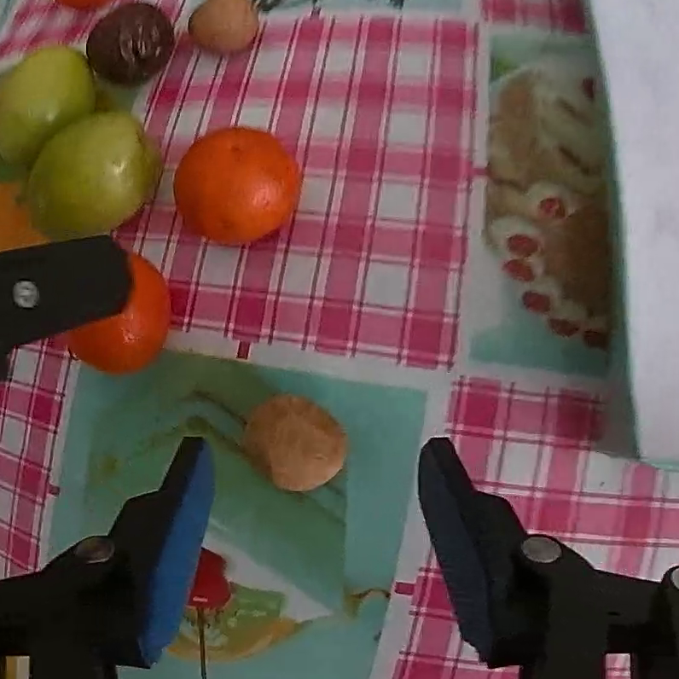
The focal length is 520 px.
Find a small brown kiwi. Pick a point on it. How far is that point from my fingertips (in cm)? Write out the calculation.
Where the fingertips would meet: at (316, 460), depth ~ 12.9 cm
Small brown kiwi: at (297, 443), depth ~ 13.2 cm
Ahead = object depth - fingertip depth = 13.2 - 12.9 = 0.3 cm
Right of the fingertips ~ -0.5 cm
Down from the fingertips ~ -0.4 cm
Straight-line distance = sqrt(ahead**2 + right**2 + down**2) = sqrt(0.3**2 + (-0.5)**2 + (-0.4)**2) = 0.7 cm
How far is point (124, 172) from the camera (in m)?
0.147
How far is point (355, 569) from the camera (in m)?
0.133
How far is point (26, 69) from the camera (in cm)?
16.1
